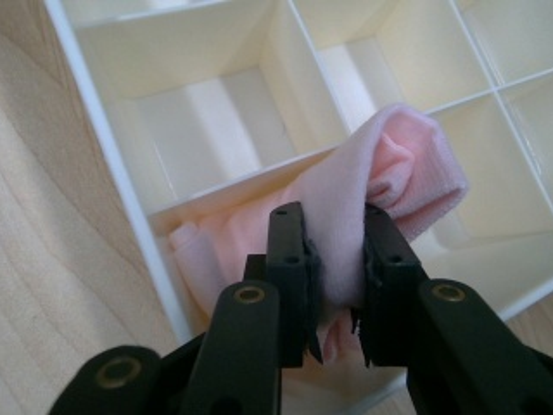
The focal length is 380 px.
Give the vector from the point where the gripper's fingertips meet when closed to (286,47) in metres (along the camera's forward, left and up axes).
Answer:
(0.025, 0.010, 0.065)

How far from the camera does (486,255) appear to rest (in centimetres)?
14.3

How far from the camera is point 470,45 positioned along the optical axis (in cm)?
13.6

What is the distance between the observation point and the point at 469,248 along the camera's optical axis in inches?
6.46

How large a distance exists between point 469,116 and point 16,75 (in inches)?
7.07

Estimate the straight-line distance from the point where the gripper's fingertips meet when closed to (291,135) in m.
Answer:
0.064

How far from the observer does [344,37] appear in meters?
0.173

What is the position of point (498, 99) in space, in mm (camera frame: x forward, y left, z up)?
(133, -81, 40)

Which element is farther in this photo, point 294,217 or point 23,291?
point 23,291

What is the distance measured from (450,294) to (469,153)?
0.355 feet

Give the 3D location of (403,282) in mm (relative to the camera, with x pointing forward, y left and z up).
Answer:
(71, -25, -15)

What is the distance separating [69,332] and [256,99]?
0.117m

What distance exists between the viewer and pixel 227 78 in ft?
0.540

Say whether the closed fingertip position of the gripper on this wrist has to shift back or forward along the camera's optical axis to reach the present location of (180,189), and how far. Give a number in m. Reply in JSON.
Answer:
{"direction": "forward", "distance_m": 0.040}

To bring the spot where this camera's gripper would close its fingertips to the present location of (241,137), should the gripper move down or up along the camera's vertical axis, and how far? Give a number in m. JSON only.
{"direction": "up", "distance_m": 0.036}

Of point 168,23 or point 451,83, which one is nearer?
point 168,23

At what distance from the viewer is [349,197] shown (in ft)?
0.281

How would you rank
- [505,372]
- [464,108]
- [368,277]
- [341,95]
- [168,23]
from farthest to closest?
[341,95] > [464,108] > [168,23] > [368,277] > [505,372]

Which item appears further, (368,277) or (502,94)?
(502,94)

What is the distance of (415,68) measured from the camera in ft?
0.542

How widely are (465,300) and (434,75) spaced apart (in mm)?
123

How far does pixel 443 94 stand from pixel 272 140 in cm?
7.6

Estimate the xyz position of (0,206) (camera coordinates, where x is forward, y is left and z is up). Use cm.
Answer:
(14.1, 10.0, 0.0)

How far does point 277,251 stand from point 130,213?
30 mm

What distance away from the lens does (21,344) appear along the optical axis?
0.439ft

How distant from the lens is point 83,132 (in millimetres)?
152

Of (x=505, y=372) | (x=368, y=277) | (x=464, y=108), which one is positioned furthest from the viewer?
(x=464, y=108)
